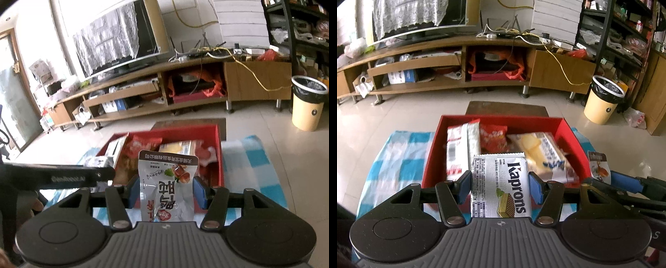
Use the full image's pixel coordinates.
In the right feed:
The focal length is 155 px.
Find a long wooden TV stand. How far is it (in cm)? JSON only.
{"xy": [460, 62], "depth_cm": 73.9}
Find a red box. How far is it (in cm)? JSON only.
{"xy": [430, 157], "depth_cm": 22.8}
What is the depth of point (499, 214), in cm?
11.9
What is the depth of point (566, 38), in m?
0.982
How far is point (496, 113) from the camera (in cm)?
48.6
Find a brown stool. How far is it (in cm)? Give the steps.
Position in the image: (507, 108)
Endpoints: (467, 107), (546, 110)
Size in pixels = sqrt((546 - 467)^2 + (110 - 107)^2) = 79 px
True size: about 27.3 cm
Depth = focal length * true size / size in pixels = 155 * 27.3 / 79 = 53.6 cm
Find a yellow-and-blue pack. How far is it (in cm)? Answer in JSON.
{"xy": [542, 152], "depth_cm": 27.5}
